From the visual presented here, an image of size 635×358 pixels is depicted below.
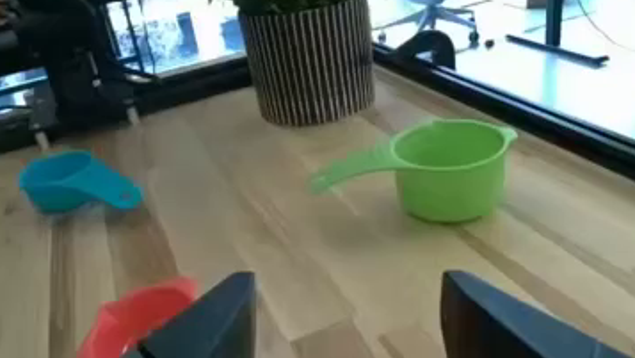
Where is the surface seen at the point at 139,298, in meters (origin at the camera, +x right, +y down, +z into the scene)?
(-0.102, 0.068, 0.323)

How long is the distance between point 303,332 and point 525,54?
3579 mm

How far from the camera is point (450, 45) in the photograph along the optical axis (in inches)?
27.94

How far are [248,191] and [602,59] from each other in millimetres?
3246

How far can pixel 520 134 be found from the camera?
51.1cm

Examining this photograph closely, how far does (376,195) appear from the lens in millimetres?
452

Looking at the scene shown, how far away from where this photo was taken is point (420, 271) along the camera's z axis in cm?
36.1

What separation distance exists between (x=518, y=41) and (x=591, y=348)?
3884 mm

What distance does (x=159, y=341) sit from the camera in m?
0.073

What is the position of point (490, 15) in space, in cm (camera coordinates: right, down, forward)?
(114.7, -108.8, 389.3)

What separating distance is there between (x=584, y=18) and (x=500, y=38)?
618mm

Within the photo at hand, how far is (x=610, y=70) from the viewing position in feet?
10.291

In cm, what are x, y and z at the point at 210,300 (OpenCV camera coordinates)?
(-1.6, 1.9, 8.7)

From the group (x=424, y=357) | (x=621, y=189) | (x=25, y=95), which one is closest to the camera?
(x=424, y=357)

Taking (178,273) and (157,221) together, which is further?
(157,221)

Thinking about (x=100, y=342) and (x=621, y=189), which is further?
(x=621, y=189)

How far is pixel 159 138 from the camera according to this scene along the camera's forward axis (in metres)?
0.632

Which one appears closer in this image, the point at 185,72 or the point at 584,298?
the point at 584,298

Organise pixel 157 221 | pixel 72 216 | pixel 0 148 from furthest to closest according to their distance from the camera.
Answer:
1. pixel 0 148
2. pixel 72 216
3. pixel 157 221

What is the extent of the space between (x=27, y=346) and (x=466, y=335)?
336 millimetres

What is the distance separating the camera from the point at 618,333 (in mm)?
293

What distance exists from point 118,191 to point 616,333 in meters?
0.370

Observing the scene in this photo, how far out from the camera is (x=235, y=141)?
1.938 ft
